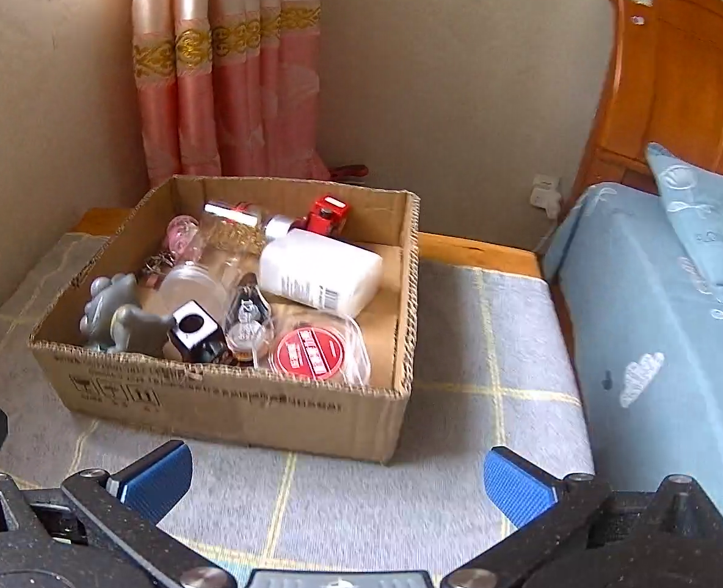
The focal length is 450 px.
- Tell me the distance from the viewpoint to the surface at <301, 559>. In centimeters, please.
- Maybe 23.4cm.
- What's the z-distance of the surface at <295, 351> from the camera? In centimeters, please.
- 28.7cm, roughly.
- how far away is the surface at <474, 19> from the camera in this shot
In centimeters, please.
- Close to 99.3cm.
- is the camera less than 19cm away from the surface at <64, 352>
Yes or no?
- No.
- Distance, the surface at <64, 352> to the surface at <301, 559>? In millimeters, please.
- 196mm
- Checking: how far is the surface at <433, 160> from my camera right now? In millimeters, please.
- Close to 1262mm.
